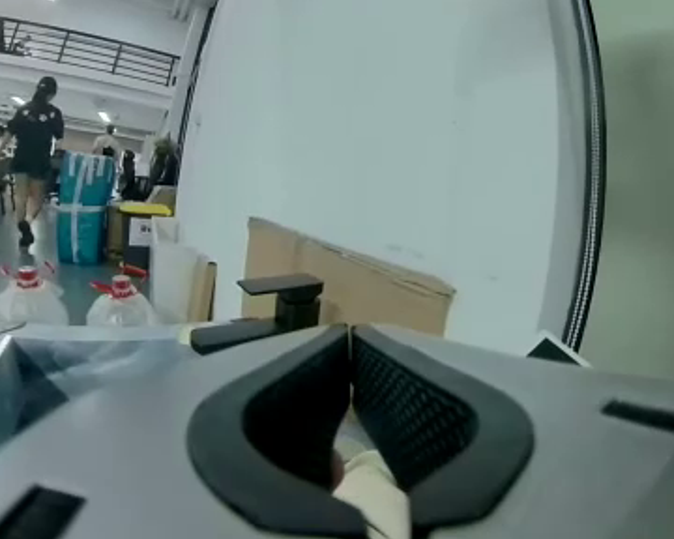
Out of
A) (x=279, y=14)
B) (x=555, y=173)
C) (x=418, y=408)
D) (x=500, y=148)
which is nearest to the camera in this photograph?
(x=418, y=408)

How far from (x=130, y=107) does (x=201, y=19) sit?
2.50 metres

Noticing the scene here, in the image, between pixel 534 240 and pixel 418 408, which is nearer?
pixel 418 408

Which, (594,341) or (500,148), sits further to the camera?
(594,341)

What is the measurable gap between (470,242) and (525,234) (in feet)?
0.19

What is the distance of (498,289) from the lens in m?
0.25

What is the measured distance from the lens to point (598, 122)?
0.959ft

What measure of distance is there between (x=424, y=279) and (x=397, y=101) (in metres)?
0.25

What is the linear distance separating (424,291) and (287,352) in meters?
0.24

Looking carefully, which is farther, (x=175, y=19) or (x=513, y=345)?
(x=175, y=19)

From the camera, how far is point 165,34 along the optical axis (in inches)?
164.60

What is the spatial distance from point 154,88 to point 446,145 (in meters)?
6.80

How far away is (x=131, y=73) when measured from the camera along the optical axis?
4.16 metres

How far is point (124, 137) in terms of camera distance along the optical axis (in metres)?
4.64

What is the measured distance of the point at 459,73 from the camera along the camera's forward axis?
0.25 m

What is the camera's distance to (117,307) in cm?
84.8

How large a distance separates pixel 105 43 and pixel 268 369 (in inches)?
285.65

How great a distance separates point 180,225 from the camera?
1901mm

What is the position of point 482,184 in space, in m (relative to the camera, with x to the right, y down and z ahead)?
(0.148, -0.081, 0.255)

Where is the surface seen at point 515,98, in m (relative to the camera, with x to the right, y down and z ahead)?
(0.177, -0.158, 0.209)

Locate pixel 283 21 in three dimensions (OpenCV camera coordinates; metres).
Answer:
(-0.183, -0.757, 0.651)

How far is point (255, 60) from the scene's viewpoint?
827mm

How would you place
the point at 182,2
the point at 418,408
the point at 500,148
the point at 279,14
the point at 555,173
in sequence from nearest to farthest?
the point at 418,408 → the point at 555,173 → the point at 500,148 → the point at 279,14 → the point at 182,2
